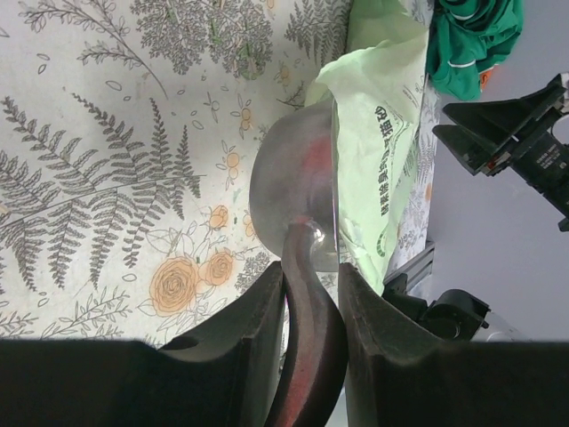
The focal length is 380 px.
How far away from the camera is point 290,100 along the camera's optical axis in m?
0.334

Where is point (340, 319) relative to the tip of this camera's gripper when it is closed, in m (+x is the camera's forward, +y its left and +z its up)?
(-0.040, -0.005, -0.010)

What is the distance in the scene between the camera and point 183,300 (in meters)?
0.270

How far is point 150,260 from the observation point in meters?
0.244

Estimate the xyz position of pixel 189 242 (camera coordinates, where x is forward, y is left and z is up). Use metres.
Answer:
(0.267, 0.064, -0.020)

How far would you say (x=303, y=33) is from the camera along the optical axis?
335 millimetres

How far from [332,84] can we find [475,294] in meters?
0.724

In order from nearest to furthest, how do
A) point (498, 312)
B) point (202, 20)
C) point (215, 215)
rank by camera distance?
point (202, 20)
point (215, 215)
point (498, 312)

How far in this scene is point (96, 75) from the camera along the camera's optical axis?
7.92 inches

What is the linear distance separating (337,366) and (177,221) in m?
0.184

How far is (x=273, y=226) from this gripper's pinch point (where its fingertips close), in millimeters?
26

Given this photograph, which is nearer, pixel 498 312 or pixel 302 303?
pixel 302 303

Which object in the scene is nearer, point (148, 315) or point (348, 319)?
point (348, 319)

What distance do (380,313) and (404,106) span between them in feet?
0.871

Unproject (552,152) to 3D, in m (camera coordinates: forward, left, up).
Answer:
(0.395, -0.296, 0.068)

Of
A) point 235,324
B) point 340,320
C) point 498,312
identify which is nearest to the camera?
point 235,324

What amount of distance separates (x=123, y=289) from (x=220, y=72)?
154 millimetres

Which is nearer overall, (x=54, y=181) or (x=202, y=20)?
(x=54, y=181)

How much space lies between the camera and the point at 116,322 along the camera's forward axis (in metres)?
0.231

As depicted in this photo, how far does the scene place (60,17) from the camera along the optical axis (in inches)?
7.28

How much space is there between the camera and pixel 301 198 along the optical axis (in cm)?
15.7

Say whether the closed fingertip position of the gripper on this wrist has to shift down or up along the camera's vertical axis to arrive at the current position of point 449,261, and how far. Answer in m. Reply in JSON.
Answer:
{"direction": "down", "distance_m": 0.088}

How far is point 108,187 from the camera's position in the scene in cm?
21.6

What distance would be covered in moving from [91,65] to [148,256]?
11.0cm

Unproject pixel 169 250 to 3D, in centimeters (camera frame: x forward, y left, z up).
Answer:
(25.4, 7.4, -2.4)

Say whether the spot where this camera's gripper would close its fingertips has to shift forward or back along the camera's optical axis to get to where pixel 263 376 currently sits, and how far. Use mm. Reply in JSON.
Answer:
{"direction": "back", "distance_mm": 64}

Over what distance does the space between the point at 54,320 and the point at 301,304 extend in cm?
15.4
